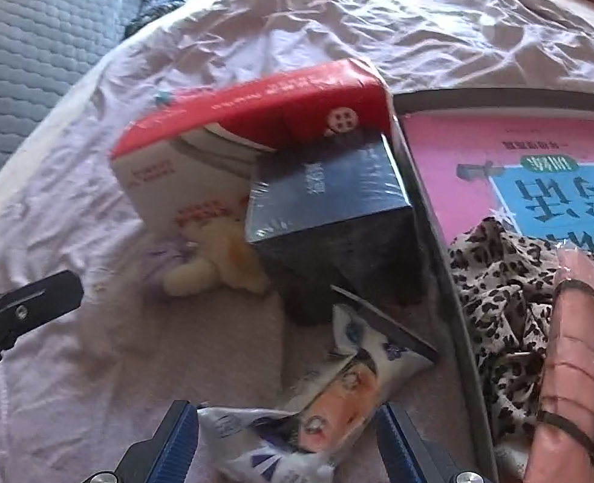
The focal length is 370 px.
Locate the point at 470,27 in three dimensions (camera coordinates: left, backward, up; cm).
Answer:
(-24.5, -43.4, 32.1)

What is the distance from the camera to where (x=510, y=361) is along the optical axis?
122 mm

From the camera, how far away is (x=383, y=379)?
149 mm

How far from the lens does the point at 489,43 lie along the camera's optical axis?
15.66 inches

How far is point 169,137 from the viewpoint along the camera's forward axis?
0.21 meters

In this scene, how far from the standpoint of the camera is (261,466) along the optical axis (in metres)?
0.13

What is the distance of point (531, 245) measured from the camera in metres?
0.16

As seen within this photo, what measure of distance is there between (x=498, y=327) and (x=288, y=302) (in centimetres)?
10.3

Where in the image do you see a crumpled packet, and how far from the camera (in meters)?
(298, 430), 0.137 meters

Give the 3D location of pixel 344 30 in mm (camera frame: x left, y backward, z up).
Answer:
(-65, -460, 298)

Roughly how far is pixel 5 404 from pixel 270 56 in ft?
1.52

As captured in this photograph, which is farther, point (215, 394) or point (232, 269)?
point (232, 269)

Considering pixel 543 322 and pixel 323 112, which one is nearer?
pixel 543 322

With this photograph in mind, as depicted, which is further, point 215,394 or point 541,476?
point 215,394

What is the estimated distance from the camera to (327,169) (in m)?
0.18

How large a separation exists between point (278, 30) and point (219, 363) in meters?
0.49

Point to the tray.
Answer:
[441, 285]

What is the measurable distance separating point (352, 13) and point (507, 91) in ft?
1.18

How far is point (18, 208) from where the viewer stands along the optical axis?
374mm
